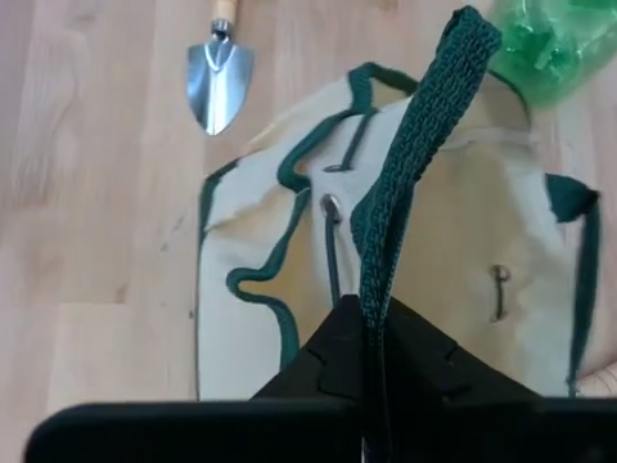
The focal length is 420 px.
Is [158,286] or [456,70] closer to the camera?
[456,70]

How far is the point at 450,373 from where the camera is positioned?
63 mm

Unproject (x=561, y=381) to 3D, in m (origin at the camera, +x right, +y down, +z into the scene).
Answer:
(0.163, 0.096, 0.260)

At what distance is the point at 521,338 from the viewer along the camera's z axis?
264 millimetres

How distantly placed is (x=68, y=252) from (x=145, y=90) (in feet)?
0.424

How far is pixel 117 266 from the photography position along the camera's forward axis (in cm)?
28.9

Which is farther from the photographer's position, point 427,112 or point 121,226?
point 121,226

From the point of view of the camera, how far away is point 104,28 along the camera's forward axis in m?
0.323

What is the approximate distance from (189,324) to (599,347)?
273 millimetres

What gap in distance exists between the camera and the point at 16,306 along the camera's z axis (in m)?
0.287

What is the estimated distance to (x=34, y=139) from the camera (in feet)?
1.014

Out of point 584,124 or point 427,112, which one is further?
point 584,124

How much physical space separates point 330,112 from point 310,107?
1.6 cm

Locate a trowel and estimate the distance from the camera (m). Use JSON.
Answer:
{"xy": [217, 79], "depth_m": 0.311}

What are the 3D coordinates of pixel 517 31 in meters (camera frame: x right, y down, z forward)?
(0.137, -0.131, 0.268)

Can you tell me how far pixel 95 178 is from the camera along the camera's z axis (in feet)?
0.990

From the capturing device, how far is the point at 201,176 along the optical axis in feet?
0.981

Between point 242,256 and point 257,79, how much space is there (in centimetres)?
13.3
